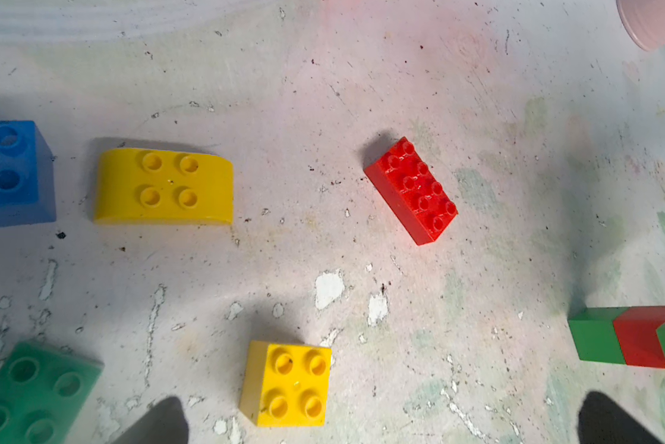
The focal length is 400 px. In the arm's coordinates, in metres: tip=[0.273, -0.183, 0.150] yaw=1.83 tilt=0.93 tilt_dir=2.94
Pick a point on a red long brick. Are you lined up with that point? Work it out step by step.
Red long brick: at (410, 193)
Going straight down, the gripper lands at: (266, 364)
Offset right in the picture ≈ 0.091 m
Offset up in the picture ≈ 0.091 m
Picture right, in the arm's axes = (cos(yaw), sin(yaw)) = (cos(1.83), sin(1.83)) = (-0.256, 0.967)
Picture up, in the arm's axes = (-sin(yaw), cos(yaw)) = (-0.967, -0.256)
Move = offset right × picture right + offset up × picture up = 0.091 × (-0.256, 0.967) + 0.091 × (-0.967, -0.256) = (-0.111, 0.065) m
New position = tip + move = (0.273, -0.183) + (-0.111, 0.065) = (0.162, -0.118) m
Length of the move = √((-0.111)² + 0.065²) = 0.129 m
Lined up (within 0.02 m)? 0.129 ≥ 0.02, so no
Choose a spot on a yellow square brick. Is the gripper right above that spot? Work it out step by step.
Yellow square brick: at (287, 384)
Going straight down, the gripper lands at: (266, 364)
Offset right in the picture ≈ 0.010 m
Offset up in the picture ≈ -0.008 m
Picture right, in the arm's axes = (cos(yaw), sin(yaw)) = (cos(1.83), sin(1.83)) = (-0.256, 0.967)
Picture up, in the arm's axes = (-sin(yaw), cos(yaw)) = (-0.967, -0.256)
Move = offset right × picture right + offset up × picture up = 0.010 × (-0.256, 0.967) + (-0.008) × (-0.967, -0.256) = (0.005, 0.012) m
New position = tip + move = (0.273, -0.183) + (0.005, 0.012) = (0.278, -0.171) m
Length of the move = √(0.005² + 0.012²) = 0.013 m
Lined up (within 0.02 m)? 0.013 < 0.02, so yes
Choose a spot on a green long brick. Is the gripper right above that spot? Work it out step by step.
Green long brick: at (10, 422)
Going straight down, the gripper lands at: (266, 364)
Offset right in the picture ≈ -0.088 m
Offset up in the picture ≈ -0.015 m
Picture right, in the arm's axes = (cos(yaw), sin(yaw)) = (cos(1.83), sin(1.83)) = (-0.256, 0.967)
Picture up, in the arm's axes = (-sin(yaw), cos(yaw)) = (-0.967, -0.256)
Move = offset right × picture right + offset up × picture up = -0.088 × (-0.256, 0.967) + (-0.015) × (-0.967, -0.256) = (0.037, -0.081) m
New position = tip + move = (0.273, -0.183) + (0.037, -0.081) = (0.310, -0.264) m
Length of the move = √(0.037² + (-0.081)²) = 0.089 m
Lined up (within 0.02 m)? 0.089 ≥ 0.02, so no
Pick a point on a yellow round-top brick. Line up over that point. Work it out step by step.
Yellow round-top brick: at (164, 186)
Going straight down, the gripper lands at: (266, 364)
Offset right in the picture ≈ -0.051 m
Offset up in the picture ≈ 0.076 m
Picture right, in the arm's axes = (cos(yaw), sin(yaw)) = (cos(1.83), sin(1.83)) = (-0.256, 0.967)
Picture up, in the arm's axes = (-sin(yaw), cos(yaw)) = (-0.967, -0.256)
Move = offset right × picture right + offset up × picture up = -0.051 × (-0.256, 0.967) + 0.076 × (-0.967, -0.256) = (-0.060, -0.069) m
New position = tip + move = (0.273, -0.183) + (-0.060, -0.069) = (0.213, -0.252) m
Length of the move = √((-0.060)² + (-0.069)²) = 0.091 m
Already lined up (within 0.02 m)? 0.091 ≥ 0.02, so no
